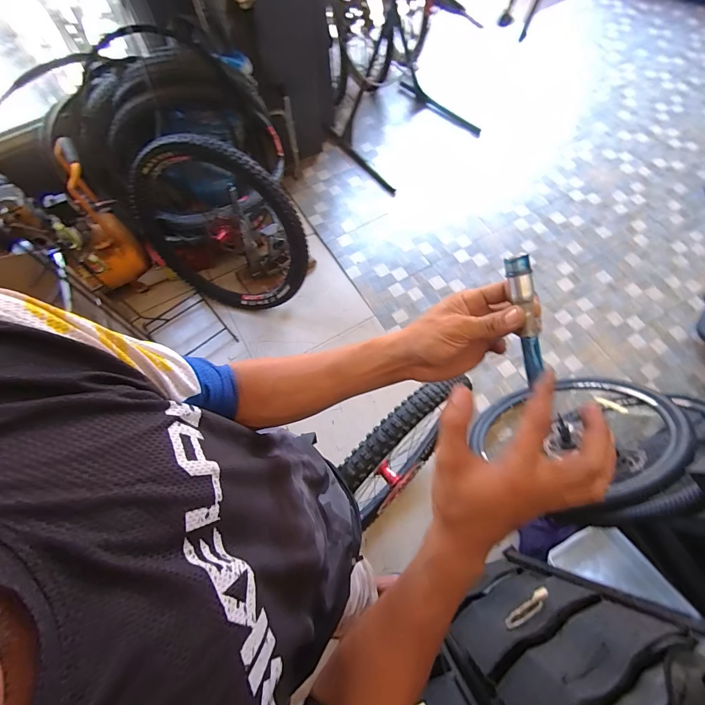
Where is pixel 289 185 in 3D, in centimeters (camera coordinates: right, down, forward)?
(-35.7, -95.5, 199.1)

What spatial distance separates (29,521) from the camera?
6.41 inches

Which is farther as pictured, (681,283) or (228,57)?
(681,283)

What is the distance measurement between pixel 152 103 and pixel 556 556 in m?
2.122

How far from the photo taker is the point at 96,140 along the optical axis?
1.375m

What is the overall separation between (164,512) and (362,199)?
79.52 inches

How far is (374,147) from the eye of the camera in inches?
84.27

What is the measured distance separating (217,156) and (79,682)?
1313 mm

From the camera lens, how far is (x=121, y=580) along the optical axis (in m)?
0.180

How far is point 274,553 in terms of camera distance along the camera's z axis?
32.3 cm

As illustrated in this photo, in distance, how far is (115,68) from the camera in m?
1.272

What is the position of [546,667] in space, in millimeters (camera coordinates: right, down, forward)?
(348, 564, 625)

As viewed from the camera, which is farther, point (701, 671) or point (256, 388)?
point (701, 671)

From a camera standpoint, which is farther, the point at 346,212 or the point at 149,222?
the point at 346,212

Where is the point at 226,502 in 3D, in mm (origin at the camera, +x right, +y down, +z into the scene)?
(-101, 121, 280)

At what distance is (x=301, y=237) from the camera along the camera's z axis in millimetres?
1298

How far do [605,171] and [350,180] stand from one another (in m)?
1.480

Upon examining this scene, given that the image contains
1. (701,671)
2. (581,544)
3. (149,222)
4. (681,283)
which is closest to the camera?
(701,671)

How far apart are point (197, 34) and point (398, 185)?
1138mm

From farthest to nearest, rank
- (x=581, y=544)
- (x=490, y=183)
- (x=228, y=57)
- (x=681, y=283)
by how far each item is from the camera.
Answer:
1. (x=490, y=183)
2. (x=681, y=283)
3. (x=228, y=57)
4. (x=581, y=544)

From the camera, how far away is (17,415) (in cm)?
18.5

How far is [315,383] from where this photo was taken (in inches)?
15.47

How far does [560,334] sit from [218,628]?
5.843 ft
